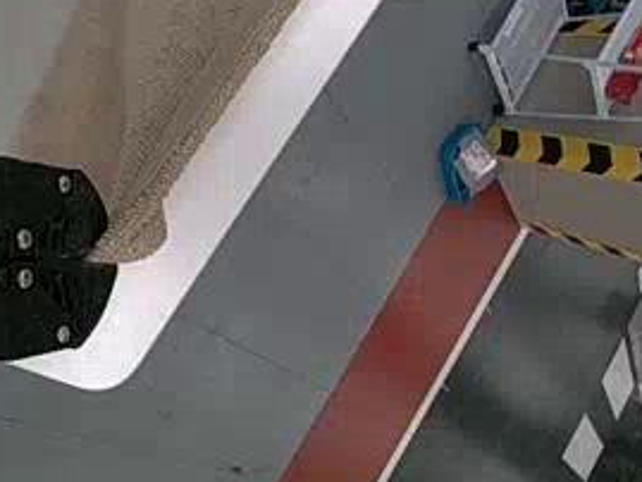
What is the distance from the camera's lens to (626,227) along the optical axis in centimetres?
237.7

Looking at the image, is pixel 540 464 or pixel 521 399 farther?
pixel 540 464

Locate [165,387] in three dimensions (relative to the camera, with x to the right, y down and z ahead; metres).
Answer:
(-0.473, 0.446, 1.533)

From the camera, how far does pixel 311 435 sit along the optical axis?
217.1 centimetres

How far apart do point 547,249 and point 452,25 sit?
6.359 feet

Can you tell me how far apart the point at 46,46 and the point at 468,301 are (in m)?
2.736

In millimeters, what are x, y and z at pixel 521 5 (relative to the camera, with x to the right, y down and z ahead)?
(805, -950, 2163)

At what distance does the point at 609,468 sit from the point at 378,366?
755.5 cm

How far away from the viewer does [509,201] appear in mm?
2812

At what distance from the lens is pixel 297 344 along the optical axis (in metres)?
1.924

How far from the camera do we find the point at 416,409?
282.4cm

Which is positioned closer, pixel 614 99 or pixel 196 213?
pixel 196 213

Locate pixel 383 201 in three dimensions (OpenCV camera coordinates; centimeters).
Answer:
(23.5, -15.1, 202.9)

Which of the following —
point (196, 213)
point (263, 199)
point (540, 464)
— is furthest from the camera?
point (540, 464)

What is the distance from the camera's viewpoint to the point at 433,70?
201.4 cm

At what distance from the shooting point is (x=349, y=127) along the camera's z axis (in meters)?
1.774

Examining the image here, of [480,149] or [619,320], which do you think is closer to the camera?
[480,149]

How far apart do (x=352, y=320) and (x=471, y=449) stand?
6.929 ft

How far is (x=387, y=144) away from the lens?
1.948 metres

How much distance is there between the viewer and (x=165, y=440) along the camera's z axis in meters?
1.596

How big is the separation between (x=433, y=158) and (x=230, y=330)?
3.683ft

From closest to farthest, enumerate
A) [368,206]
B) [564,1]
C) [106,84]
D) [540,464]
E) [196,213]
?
[106,84], [196,213], [368,206], [564,1], [540,464]

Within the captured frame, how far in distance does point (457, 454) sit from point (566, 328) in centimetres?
155.0
